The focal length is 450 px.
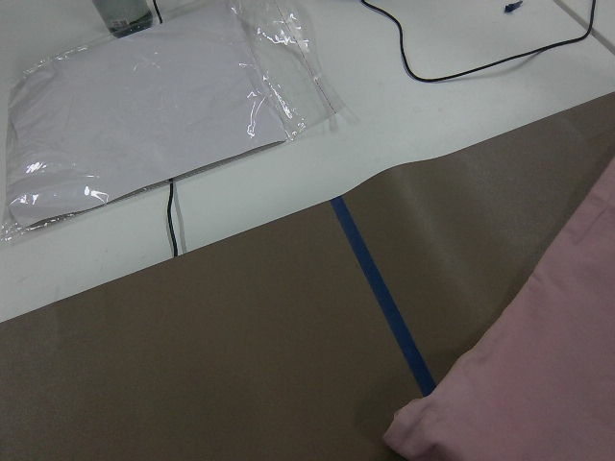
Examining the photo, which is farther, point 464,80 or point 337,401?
point 464,80

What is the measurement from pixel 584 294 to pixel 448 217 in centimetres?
10.2

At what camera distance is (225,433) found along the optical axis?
0.922 ft

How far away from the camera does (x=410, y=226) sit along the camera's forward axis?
335 mm

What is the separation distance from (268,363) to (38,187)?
406mm

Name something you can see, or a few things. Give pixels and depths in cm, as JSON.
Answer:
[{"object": "plastic-wrapped sheet", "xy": [145, 107], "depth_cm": 58.2}]

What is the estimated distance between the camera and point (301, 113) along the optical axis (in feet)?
1.805

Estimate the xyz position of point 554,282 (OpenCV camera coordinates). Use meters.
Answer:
(0.166, 0.033, 0.300)

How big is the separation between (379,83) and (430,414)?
41.6 centimetres

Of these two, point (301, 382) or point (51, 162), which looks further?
point (51, 162)

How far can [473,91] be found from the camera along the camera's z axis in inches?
21.01

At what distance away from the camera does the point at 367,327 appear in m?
0.302

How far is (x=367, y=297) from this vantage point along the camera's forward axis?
0.312 m

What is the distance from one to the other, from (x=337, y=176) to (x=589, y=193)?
0.244 meters

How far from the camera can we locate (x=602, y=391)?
10.43 inches

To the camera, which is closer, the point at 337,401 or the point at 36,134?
the point at 337,401

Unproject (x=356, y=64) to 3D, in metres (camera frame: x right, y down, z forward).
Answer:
(0.062, -0.219, 0.581)

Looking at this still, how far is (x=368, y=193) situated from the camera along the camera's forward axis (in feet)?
1.159
